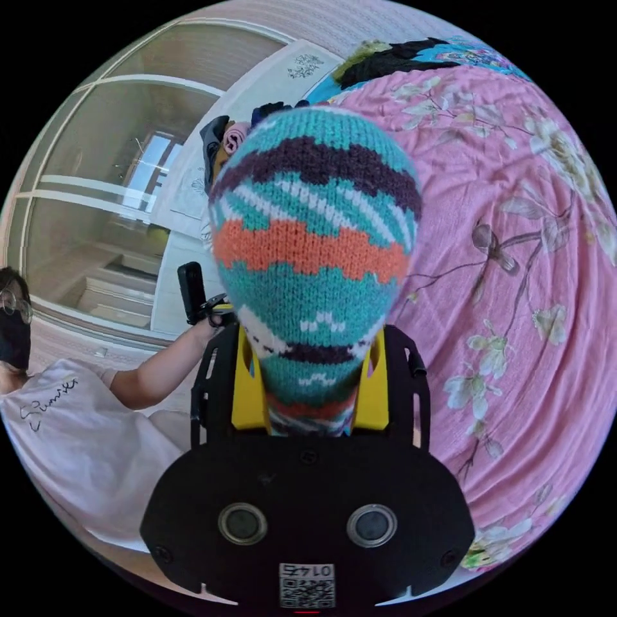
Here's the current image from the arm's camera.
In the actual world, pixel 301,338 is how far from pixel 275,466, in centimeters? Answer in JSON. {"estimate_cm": 4.4}
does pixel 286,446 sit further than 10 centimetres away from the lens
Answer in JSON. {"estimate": false}
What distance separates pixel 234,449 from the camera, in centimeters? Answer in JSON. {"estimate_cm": 4.5}
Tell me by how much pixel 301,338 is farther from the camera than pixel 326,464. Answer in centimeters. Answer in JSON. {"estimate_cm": 2.4}
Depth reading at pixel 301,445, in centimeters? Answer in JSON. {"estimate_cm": 4.7}
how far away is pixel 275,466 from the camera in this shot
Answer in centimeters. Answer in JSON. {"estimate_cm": 4.1}
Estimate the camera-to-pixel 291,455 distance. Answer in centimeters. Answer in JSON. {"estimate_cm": 4.4}
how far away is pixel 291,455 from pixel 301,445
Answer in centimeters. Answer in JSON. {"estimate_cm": 0.4}
